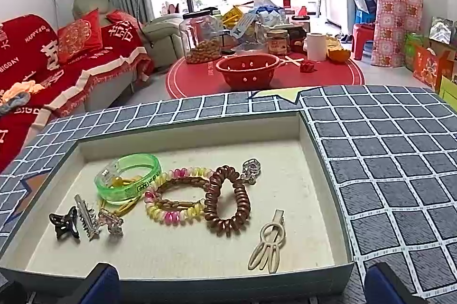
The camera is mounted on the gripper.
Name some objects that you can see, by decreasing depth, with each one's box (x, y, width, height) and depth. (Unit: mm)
green cardboard box: [404, 33, 24, 38]; 1889 mm
red gift box: [413, 41, 43, 52]; 1708 mm
red plastic basket: [215, 53, 65, 38]; 719 mm
silver hair clip: [241, 158, 20, 27]; 293 mm
green plastic bracelet: [94, 153, 67, 50]; 291 mm
colorful beaded bracelet: [144, 168, 69, 57]; 251 mm
silver hair clip: [75, 195, 25, 46]; 250 mm
silver hair clip: [98, 208, 26, 30]; 241 mm
black hair claw clip: [49, 206, 31, 35]; 241 mm
brown coil hair tie: [204, 165, 47, 71]; 233 mm
beige hair clip: [248, 210, 38, 64]; 227 mm

